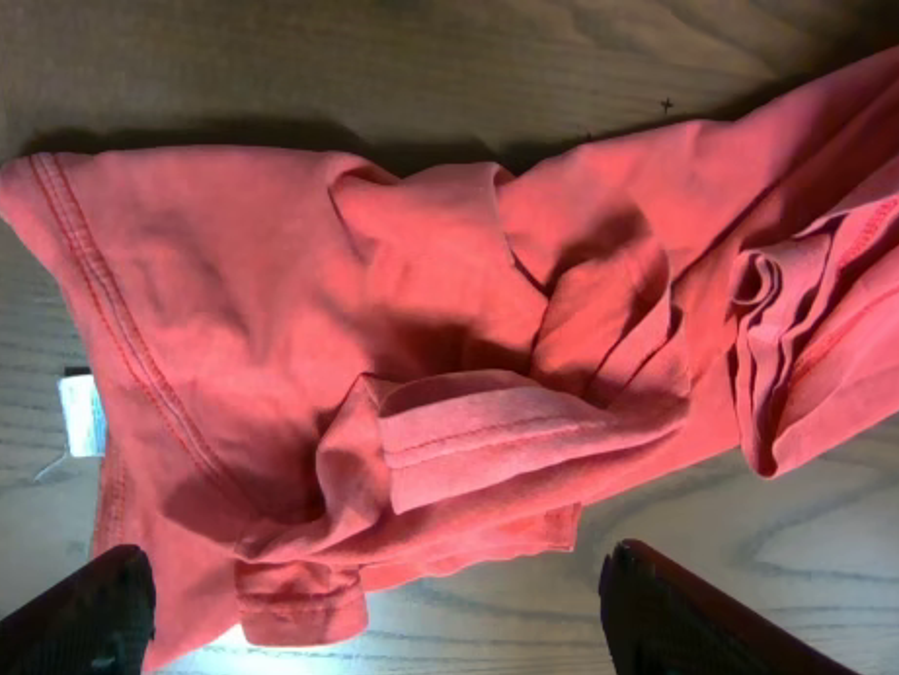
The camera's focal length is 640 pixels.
Does the small white tag have to shift right to be in line with the gripper, which stays put?
a) Yes
b) No
Answer: a) Yes
In the wrist camera image, does the small white tag need to be moved right or left to be at the wrinkled cloth located at (416,357)?
a) left
b) right
Answer: b) right
Would a 6 cm advance of the gripper leave its fingertips short of the spot where they're even with the small white tag?
a) Yes
b) No
Answer: a) Yes
If the camera-carrying gripper advances 7 cm, do the fingertips travel past the point even with the wrinkled cloth located at (416,357)?
a) No
b) Yes
Answer: a) No
